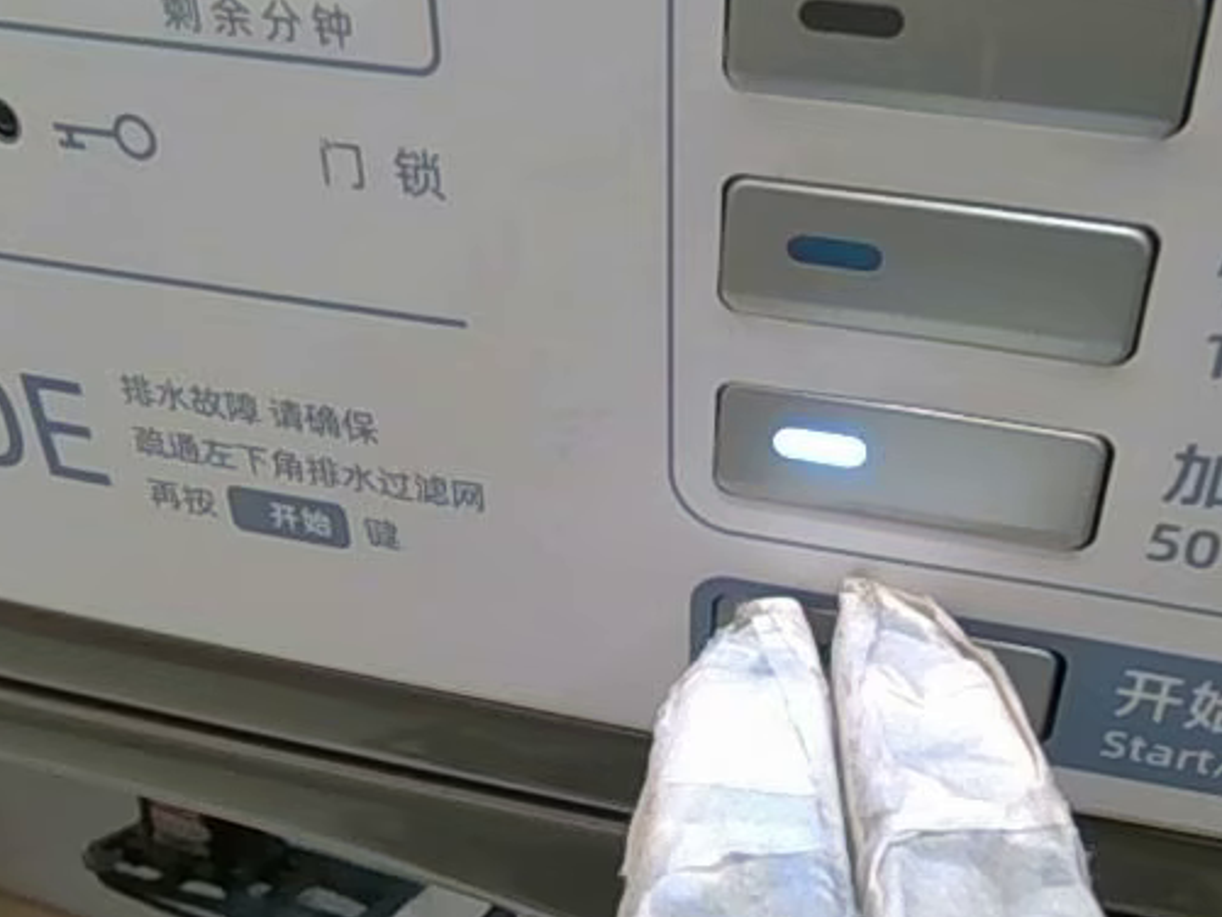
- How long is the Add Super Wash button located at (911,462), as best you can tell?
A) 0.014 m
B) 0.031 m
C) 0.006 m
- B) 0.031 m
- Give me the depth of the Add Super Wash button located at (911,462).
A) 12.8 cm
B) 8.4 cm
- A) 12.8 cm
